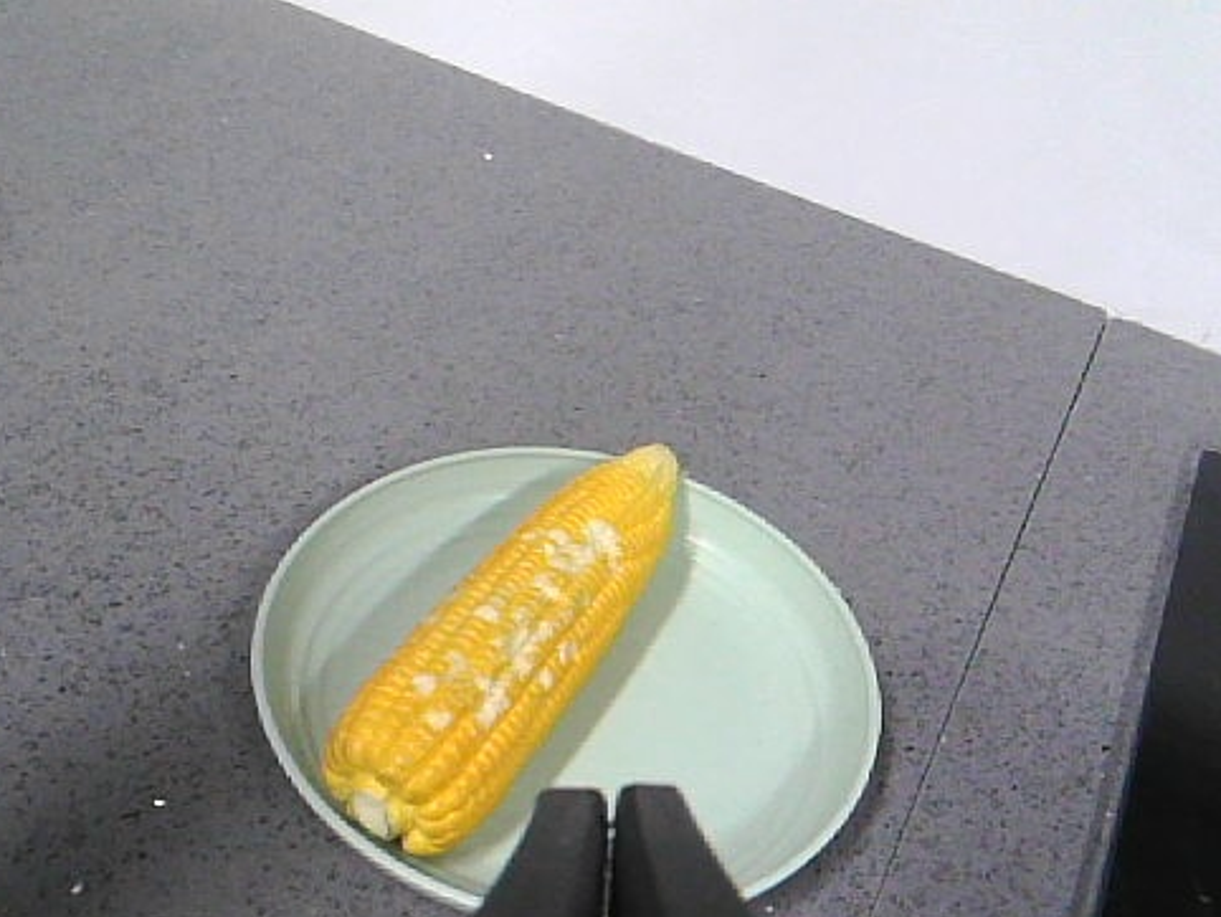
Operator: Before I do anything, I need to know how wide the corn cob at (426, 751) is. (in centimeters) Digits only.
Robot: 4.7
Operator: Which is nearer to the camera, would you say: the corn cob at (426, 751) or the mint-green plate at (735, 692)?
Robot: corn cob
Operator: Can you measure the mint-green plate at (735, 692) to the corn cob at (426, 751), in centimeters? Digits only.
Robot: 12.8
